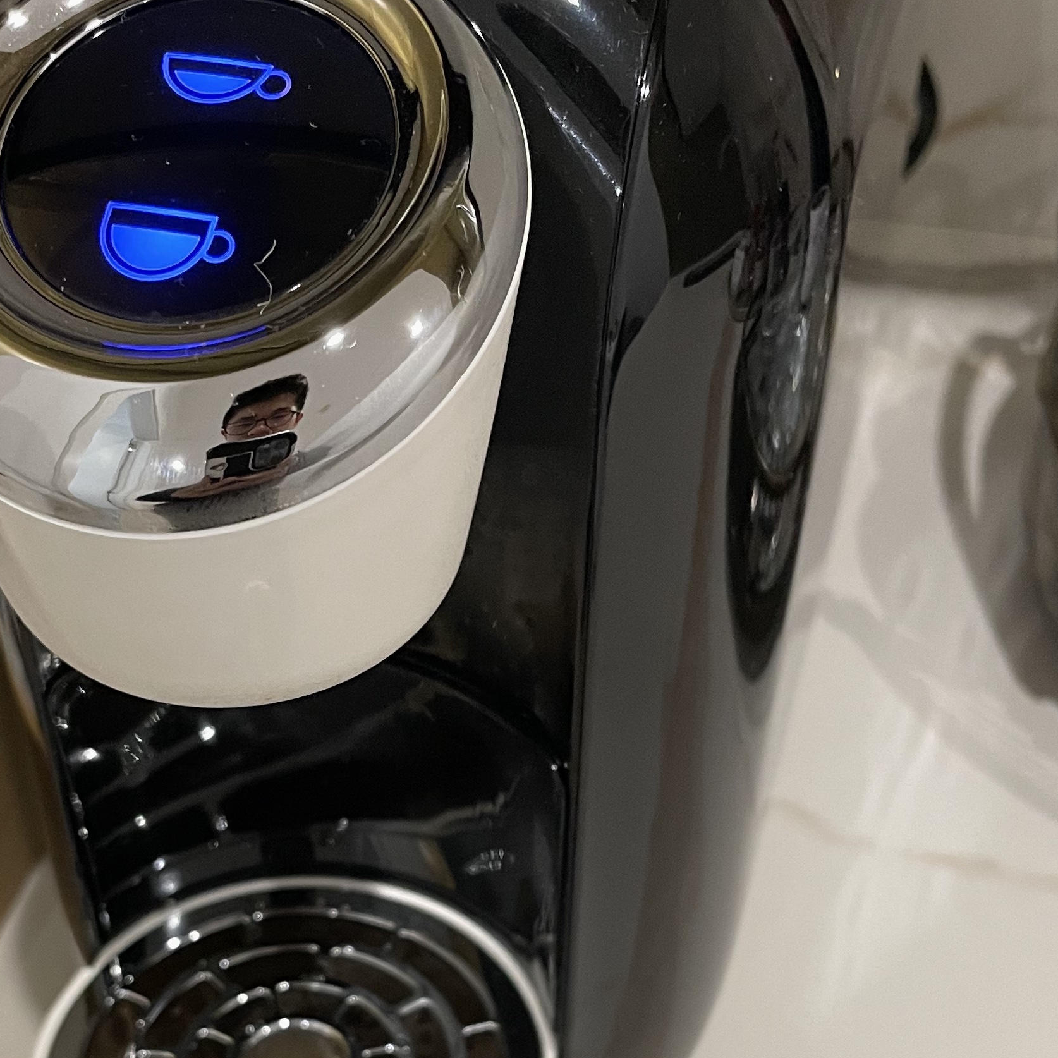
Along the camera's viewing axis, the coffee machine top lid at (x=200, y=230) is 0.37 m out.
The distance between the camera and the point at (x=578, y=66) comes out to 0.37 m.
Comparing the point at (x=415, y=224) and the point at (x=378, y=781), the smaller distance from the camera belongs to the point at (x=415, y=224).
In the real scene, the point at (x=578, y=66) and the coffee machine top lid at (x=200, y=230) are separated by 0.06 m, point to point.
